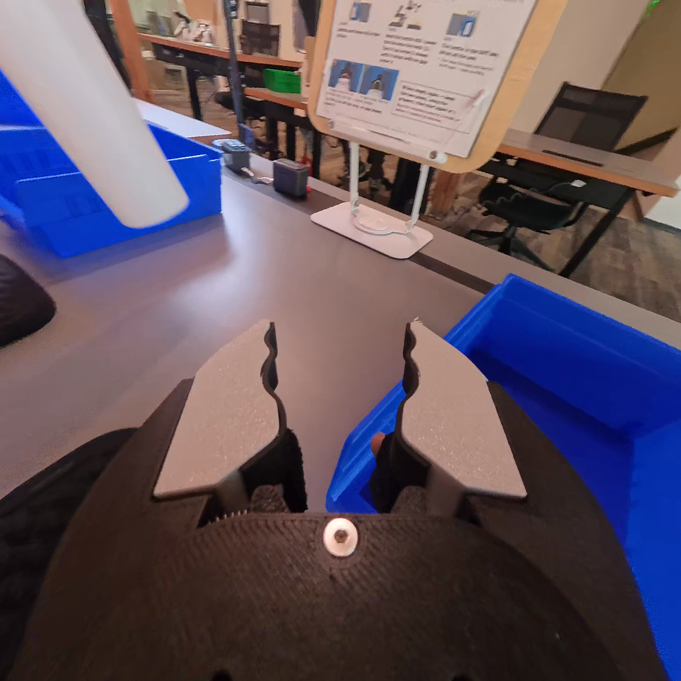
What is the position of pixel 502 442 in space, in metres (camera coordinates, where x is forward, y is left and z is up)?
(0.072, -0.041, -0.026)

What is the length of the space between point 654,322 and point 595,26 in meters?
6.372

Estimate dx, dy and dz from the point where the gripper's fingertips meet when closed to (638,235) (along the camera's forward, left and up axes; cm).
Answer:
(286.8, -314.5, 109.7)

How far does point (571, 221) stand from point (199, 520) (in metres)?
2.381

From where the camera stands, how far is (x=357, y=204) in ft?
2.044

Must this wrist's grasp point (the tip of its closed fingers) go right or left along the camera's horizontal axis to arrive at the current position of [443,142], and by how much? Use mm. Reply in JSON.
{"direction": "right", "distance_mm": 155}

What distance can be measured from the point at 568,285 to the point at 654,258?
3263 mm

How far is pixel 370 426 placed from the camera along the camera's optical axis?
6.56 inches

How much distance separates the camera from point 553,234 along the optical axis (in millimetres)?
2694

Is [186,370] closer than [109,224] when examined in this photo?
Yes

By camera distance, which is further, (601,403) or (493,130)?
(493,130)

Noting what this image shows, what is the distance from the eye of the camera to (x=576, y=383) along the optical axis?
1.041 feet

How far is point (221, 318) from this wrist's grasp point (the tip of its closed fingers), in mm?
254

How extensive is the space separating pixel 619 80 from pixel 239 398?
700.5 cm

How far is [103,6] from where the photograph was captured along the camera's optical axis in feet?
9.512

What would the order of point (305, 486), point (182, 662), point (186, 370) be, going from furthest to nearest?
point (186, 370) > point (305, 486) > point (182, 662)

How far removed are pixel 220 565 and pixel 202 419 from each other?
3.8cm

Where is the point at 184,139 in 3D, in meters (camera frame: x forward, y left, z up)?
(0.513, 0.281, 0.361)

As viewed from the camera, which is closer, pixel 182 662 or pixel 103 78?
pixel 182 662

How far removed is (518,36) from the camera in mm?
352

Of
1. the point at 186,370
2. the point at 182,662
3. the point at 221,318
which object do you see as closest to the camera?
the point at 182,662

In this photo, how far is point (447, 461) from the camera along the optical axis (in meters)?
0.067

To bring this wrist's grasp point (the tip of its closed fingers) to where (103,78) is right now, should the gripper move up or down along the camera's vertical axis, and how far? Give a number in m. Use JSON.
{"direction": "up", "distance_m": 0.203}

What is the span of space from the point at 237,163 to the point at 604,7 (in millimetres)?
6452

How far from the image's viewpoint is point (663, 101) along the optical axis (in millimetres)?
4028

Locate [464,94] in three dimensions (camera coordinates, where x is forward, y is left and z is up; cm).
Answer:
(39.7, -17.3, 34.1)

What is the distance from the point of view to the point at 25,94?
22.3cm
